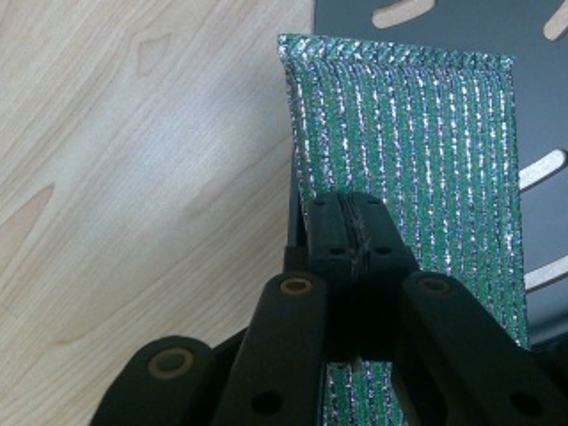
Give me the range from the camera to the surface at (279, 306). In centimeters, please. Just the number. 6.9
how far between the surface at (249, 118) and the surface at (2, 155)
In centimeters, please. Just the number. 11.4
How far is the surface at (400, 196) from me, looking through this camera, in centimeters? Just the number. 12.3
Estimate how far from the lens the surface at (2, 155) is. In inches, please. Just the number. 7.1
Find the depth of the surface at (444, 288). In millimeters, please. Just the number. 72
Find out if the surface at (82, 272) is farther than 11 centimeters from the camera Yes
